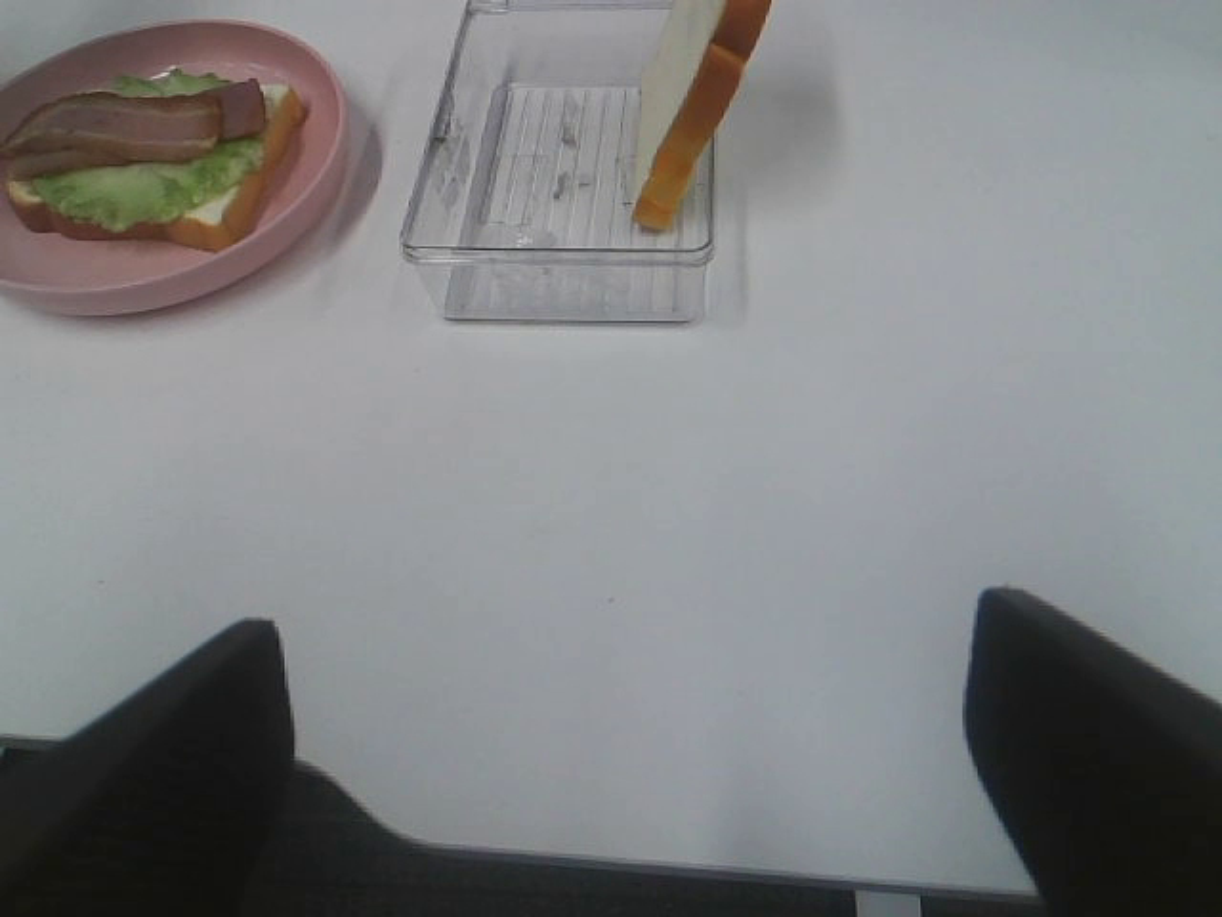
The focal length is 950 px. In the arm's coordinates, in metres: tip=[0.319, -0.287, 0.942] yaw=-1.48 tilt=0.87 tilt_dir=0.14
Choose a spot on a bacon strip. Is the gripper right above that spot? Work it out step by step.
Bacon strip: pixel (176, 128)
Spot straight below the gripper: (639, 840)
Offset right in the picture ≈ -0.213 m
Offset up in the picture ≈ 0.317 m
Picture right, in the arm's axes = (cos(yaw), sin(yaw)) = (cos(-1.48), sin(-1.48)) = (0.091, -0.996)
Picture up, in the arm's axes = (-sin(yaw), cos(yaw)) = (0.996, 0.091)
Move = offset right × picture right + offset up × picture up = -0.213 × (0.091, -0.996) + 0.317 × (0.996, 0.091) = (0.296, 0.241) m
Goal = tip + move = (0.319, -0.287) + (0.296, 0.241) = (0.615, -0.046) m
Distance to move = √(0.296² + 0.241²) = 0.382 m
Lined up (within 0.02 m)? 0.382 ≥ 0.02, so no
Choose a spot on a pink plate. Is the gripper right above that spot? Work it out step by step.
Pink plate: pixel (73, 277)
Spot straight below the gripper: (639, 840)
Offset right in the picture ≈ -0.260 m
Offset up in the picture ≈ 0.251 m
Picture right, in the arm's axes = (cos(yaw), sin(yaw)) = (cos(-1.48), sin(-1.48)) = (0.091, -0.996)
Picture up, in the arm's axes = (-sin(yaw), cos(yaw)) = (0.996, 0.091)
Move = offset right × picture right + offset up × picture up = -0.260 × (0.091, -0.996) + 0.251 × (0.996, 0.091) = (0.226, 0.282) m
Goal = tip + move = (0.319, -0.287) + (0.226, 0.282) = (0.545, -0.005) m
Distance to move = √(0.226² + 0.282²) = 0.361 m
Lined up (within 0.02 m)? 0.361 ≥ 0.02, so no
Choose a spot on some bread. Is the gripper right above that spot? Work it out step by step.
Bread: pixel (690, 85)
Spot straight below the gripper: (639, 840)
Offset right in the picture ≈ 0.028 m
Offset up in the picture ≈ 0.278 m
Picture right, in the arm's axes = (cos(yaw), sin(yaw)) = (cos(-1.48), sin(-1.48)) = (0.091, -0.996)
Picture up, in the arm's axes = (-sin(yaw), cos(yaw)) = (0.996, 0.091)
Move = offset right × picture right + offset up × picture up = 0.028 × (0.091, -0.996) + 0.278 × (0.996, 0.091) = (0.279, -0.003) m
Goal = tip + move = (0.319, -0.287) + (0.279, -0.003) = (0.598, -0.290) m
Distance to move = √(0.279² + (-0.003)²) = 0.279 m
Lined up (within 0.02 m)? 0.279 ≥ 0.02, so no
